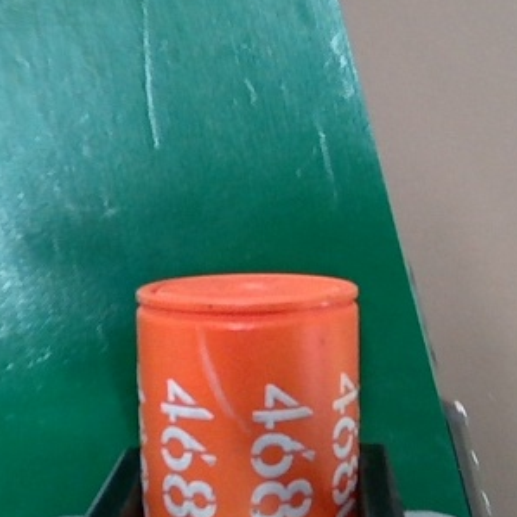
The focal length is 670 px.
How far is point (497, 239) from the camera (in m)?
0.270
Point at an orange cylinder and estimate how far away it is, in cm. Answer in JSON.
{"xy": [253, 455], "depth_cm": 11.8}
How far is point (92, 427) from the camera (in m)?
0.170
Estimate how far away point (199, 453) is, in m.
0.119
